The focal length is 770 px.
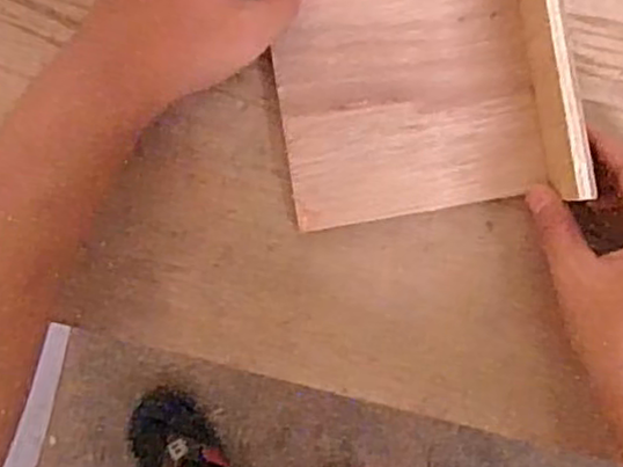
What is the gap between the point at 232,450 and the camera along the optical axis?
1099mm

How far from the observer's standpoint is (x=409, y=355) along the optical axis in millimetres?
393

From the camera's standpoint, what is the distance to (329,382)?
1.277ft

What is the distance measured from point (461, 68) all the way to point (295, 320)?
0.499ft

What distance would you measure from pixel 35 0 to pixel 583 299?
0.985 ft

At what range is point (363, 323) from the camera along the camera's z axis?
0.390m

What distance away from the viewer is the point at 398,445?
1129 millimetres

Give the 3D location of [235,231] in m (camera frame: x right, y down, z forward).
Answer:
(-0.037, -0.002, 0.391)

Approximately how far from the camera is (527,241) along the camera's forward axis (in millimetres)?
390

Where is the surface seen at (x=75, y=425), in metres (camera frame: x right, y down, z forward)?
(-0.320, 0.262, 1.108)

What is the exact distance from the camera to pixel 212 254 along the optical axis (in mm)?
390

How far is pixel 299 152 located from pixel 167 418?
81.6cm

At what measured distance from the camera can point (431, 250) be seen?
392 millimetres

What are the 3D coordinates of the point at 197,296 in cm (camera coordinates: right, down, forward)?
(-5.5, 3.0, 38.8)

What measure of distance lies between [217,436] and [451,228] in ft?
2.597

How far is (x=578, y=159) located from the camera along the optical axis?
1.144 feet

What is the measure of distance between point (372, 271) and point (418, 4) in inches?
5.44
